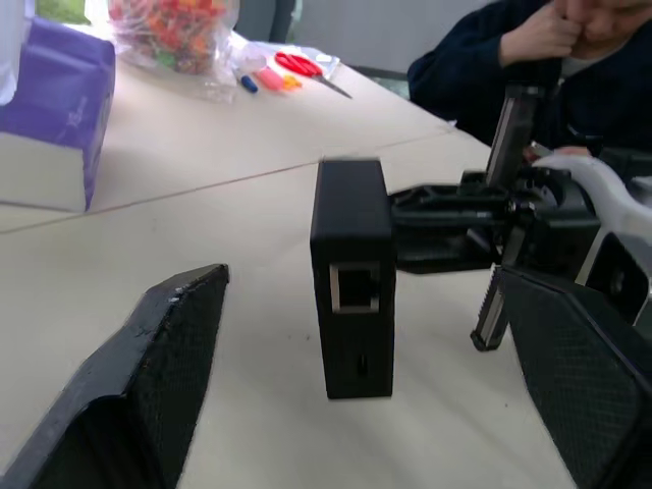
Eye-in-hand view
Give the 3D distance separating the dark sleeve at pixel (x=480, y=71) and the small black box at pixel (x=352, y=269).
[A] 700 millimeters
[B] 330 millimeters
A
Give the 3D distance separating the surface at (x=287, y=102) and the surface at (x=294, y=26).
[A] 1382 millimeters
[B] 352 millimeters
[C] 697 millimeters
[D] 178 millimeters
B
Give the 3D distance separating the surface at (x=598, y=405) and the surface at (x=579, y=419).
7 millimeters.
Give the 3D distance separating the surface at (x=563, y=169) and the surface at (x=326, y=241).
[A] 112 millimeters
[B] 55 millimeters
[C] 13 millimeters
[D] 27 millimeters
A
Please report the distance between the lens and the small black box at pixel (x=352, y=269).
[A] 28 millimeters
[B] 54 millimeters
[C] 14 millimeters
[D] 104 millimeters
D
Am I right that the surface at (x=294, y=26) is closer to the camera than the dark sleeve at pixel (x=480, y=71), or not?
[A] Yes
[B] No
B
